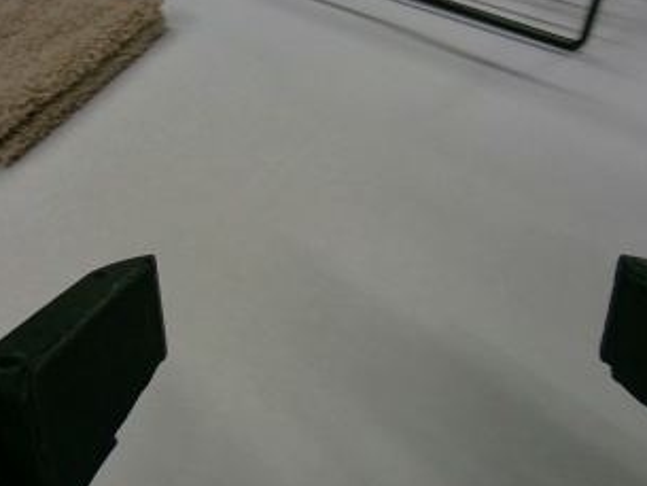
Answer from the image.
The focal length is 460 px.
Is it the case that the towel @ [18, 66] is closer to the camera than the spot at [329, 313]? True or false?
False
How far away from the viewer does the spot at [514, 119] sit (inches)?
7.2 inches
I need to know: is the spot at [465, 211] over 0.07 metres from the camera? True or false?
True
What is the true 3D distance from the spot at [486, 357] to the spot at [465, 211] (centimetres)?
5.4 centimetres
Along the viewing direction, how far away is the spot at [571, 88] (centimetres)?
18.7 centimetres
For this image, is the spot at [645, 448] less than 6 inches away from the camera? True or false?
True
